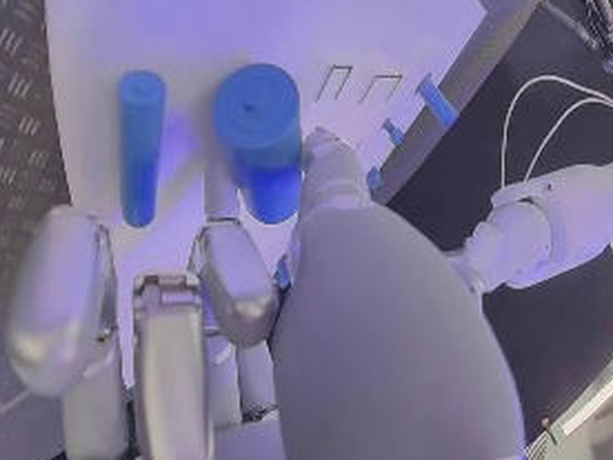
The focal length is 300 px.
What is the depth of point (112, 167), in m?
0.102
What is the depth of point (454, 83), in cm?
38.2
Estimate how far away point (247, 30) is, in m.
0.100
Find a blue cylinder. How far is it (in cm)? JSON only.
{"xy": [143, 96], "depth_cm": 7.6}
